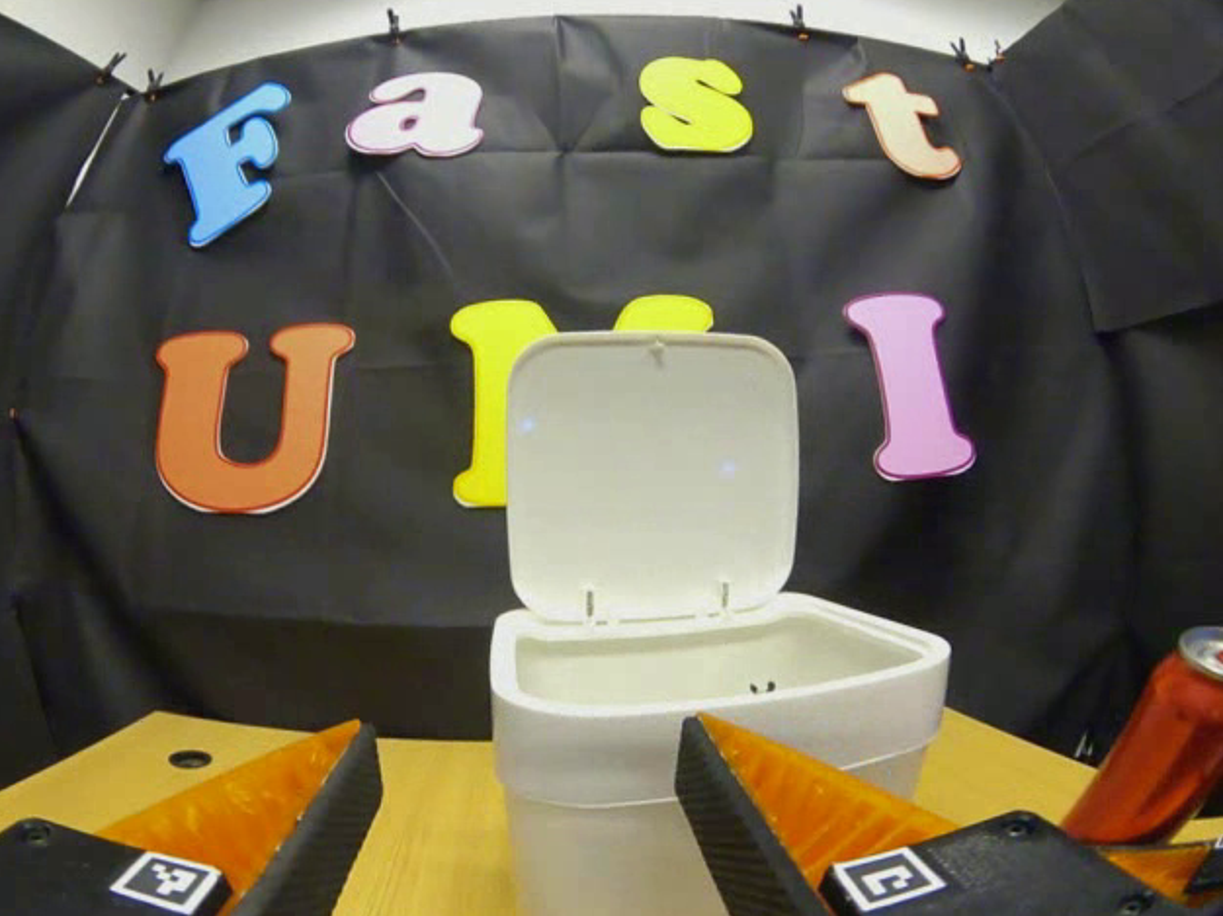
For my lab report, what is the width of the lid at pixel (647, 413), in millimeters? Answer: about 178 millimeters
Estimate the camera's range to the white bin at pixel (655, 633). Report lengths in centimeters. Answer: about 35.2 centimeters
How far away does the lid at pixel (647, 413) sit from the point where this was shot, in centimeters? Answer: about 35.7 centimeters
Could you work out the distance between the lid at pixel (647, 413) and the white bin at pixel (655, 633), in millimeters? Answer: about 147 millimeters
